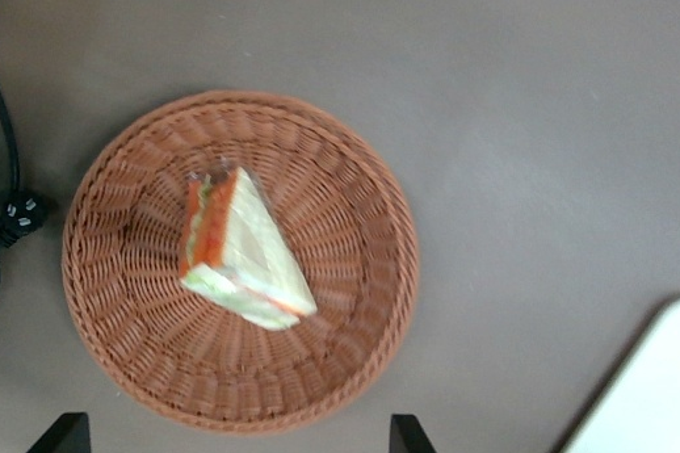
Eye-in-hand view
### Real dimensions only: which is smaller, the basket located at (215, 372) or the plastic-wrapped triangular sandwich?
the plastic-wrapped triangular sandwich

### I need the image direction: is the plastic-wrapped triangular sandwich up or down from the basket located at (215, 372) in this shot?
up

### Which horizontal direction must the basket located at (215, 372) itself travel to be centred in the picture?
right

